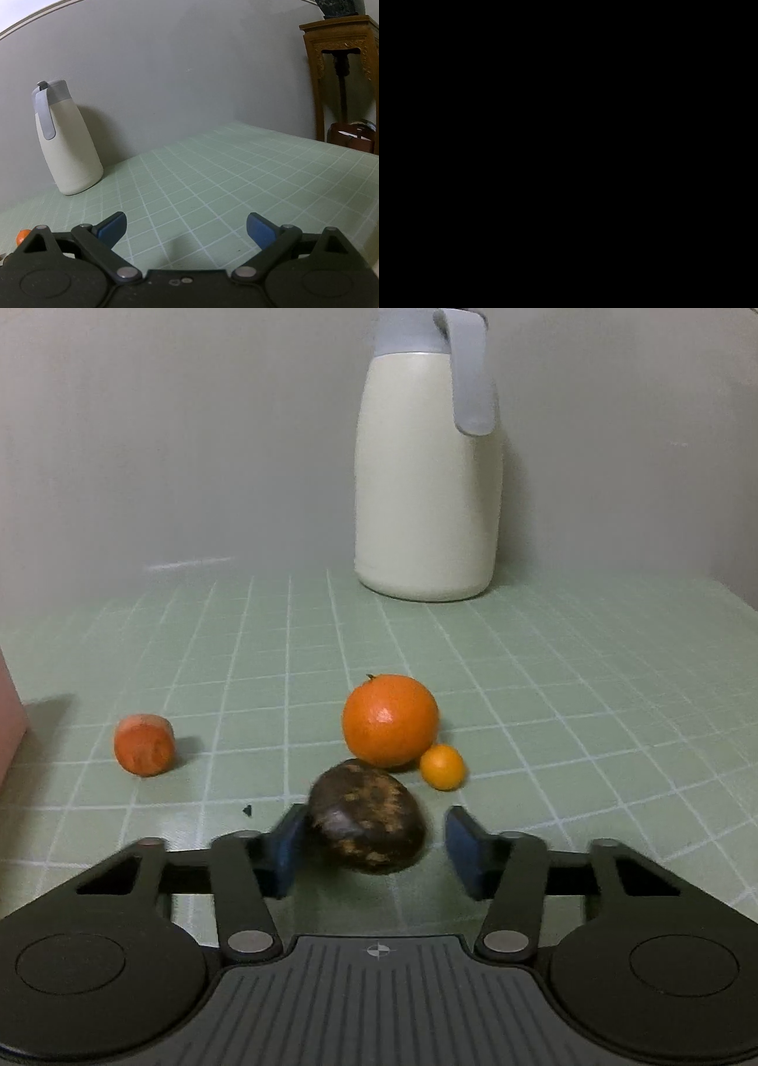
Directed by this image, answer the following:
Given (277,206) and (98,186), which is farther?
(98,186)

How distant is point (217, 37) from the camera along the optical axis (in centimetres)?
57.9

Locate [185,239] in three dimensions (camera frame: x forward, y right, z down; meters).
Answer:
(0.206, -0.004, 0.094)

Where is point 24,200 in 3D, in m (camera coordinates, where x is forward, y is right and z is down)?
(0.460, -0.522, 0.137)

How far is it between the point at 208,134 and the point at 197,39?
0.306 m

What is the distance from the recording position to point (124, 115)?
1.769 feet

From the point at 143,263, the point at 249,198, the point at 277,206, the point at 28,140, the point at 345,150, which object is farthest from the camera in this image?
the point at 28,140

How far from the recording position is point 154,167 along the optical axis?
443mm

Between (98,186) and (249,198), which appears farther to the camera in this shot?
(98,186)

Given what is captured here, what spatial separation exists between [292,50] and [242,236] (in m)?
0.829

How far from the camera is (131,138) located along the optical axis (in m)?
0.560

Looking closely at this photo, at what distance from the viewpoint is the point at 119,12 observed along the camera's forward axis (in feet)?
1.511

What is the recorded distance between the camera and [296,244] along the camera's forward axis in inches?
2.91

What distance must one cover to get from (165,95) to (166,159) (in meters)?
0.204

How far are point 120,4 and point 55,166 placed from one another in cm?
49.5

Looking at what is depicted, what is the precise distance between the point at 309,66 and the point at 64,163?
998mm

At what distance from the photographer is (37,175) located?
1.565ft

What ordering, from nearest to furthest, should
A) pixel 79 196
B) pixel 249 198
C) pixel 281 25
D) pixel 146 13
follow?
pixel 249 198 → pixel 79 196 → pixel 146 13 → pixel 281 25

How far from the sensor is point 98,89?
0.498 metres

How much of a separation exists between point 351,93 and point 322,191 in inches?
37.07

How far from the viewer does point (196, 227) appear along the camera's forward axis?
0.727 feet

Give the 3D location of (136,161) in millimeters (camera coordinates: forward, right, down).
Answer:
(513, -137, 20)

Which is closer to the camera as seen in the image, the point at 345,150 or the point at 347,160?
the point at 347,160
